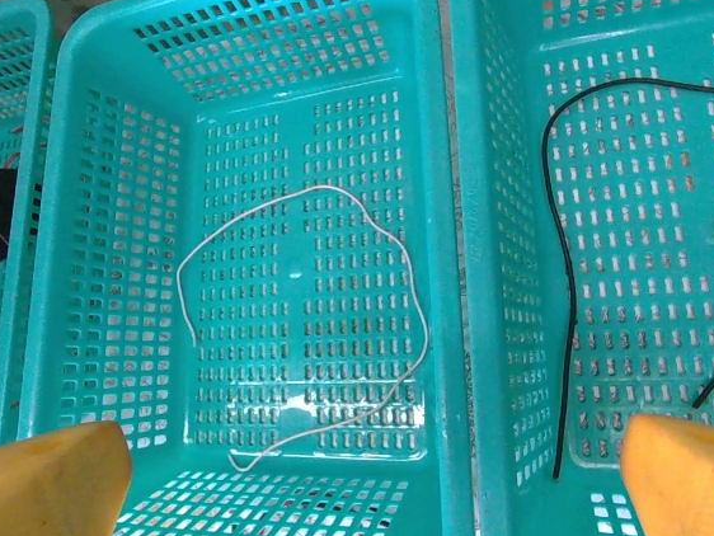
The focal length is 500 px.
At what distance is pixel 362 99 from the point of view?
371mm

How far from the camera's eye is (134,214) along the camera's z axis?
14.54 inches

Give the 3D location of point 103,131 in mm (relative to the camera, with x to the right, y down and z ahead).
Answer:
(-181, -98, 353)

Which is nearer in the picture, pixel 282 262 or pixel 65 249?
pixel 65 249

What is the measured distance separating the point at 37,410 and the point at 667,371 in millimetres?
368

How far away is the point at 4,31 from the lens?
38.8 cm

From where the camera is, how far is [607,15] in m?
0.305

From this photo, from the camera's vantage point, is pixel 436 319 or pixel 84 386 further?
pixel 84 386

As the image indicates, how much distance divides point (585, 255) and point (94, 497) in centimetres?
28.9

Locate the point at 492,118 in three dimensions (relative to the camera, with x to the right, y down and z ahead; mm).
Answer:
(68, -75, 245)

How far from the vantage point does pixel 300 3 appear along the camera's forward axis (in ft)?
1.032

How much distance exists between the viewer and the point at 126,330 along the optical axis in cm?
35.4

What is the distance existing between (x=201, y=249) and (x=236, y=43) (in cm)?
15.8

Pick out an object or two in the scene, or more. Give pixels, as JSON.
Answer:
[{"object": "white cable", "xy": [421, 311]}, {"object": "black cable", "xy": [572, 308]}]

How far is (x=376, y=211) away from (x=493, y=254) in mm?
145

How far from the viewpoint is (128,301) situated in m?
0.359

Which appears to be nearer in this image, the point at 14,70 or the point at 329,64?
the point at 329,64

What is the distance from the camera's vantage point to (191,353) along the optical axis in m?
0.388
